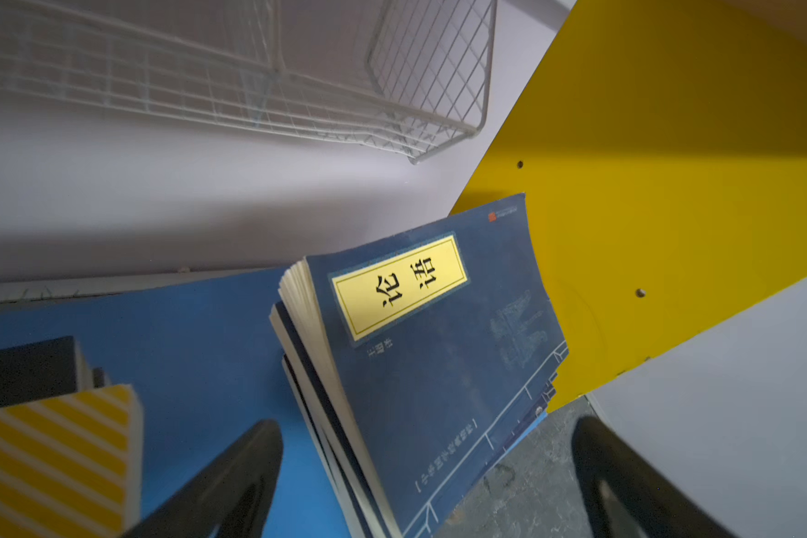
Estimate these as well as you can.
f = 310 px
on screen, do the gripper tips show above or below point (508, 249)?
below
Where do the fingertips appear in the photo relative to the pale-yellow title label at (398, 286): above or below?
below
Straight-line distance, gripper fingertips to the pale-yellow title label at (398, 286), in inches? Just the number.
3.3
